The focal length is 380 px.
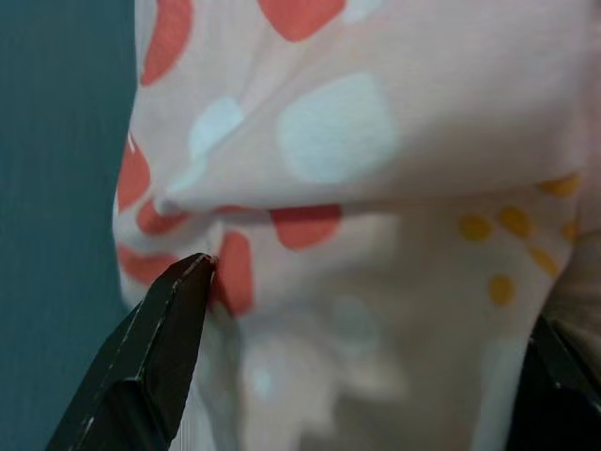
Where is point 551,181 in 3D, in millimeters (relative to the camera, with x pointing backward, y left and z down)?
(-72, -46, -8)

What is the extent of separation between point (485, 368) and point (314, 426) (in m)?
0.041

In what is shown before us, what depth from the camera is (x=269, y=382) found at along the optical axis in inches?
3.93

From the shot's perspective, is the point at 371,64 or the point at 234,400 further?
the point at 234,400

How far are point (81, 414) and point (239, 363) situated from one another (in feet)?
0.160

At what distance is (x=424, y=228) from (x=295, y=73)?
0.040 metres

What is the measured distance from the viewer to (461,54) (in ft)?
0.200

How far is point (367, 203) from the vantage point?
7.1cm

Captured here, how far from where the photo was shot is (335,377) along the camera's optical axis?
0.287ft

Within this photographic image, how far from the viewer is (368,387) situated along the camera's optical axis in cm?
8.1

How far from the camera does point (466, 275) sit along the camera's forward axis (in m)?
0.075

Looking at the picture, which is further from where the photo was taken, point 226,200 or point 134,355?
point 226,200

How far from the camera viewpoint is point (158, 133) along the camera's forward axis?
112 millimetres

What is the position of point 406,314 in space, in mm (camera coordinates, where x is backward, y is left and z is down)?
(-77, -20, 18)

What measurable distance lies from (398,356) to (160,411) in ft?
0.161

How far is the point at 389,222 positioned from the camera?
7.1 cm

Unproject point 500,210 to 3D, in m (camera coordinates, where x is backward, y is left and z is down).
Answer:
(-0.073, -0.037, -0.002)

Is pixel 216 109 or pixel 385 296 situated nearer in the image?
pixel 385 296

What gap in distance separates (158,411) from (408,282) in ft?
0.181

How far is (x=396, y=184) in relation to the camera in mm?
67
